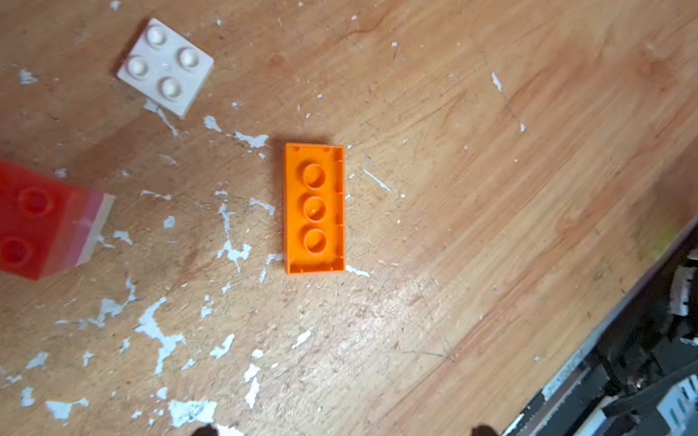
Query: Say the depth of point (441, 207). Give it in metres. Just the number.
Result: 0.243
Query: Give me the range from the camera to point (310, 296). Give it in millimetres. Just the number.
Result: 216
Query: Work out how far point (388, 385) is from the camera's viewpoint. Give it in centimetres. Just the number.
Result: 23.2
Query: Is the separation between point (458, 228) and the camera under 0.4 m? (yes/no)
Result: yes
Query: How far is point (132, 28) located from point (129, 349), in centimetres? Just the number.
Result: 14.5
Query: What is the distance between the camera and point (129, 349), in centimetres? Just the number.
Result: 18.7
